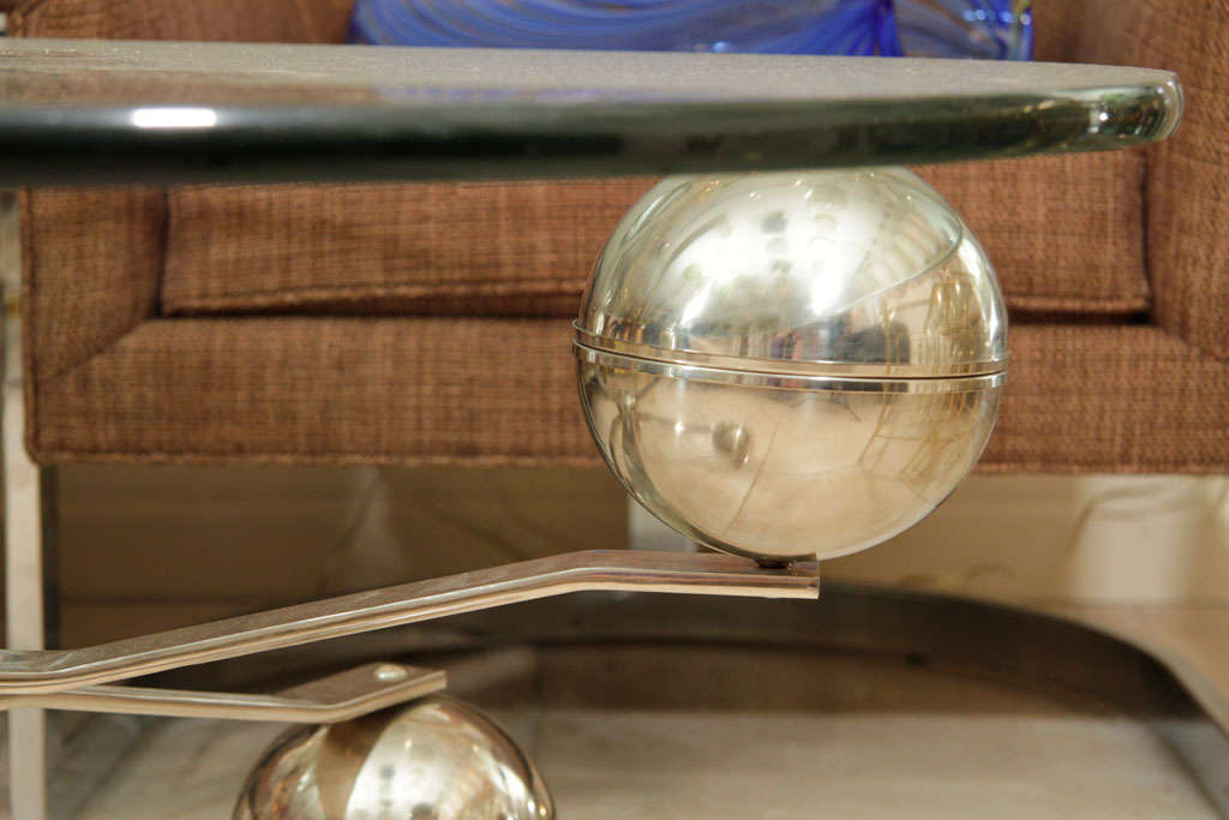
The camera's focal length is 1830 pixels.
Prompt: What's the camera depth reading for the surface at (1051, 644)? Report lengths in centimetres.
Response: roughly 128.8 centimetres

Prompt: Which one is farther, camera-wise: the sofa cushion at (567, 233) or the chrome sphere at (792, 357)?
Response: the sofa cushion

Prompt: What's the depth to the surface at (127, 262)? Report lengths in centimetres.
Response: roughly 104.4 centimetres

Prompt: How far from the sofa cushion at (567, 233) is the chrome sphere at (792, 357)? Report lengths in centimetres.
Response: roughly 40.5 centimetres

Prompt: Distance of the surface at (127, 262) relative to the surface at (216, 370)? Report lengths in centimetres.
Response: roughly 8.0 centimetres

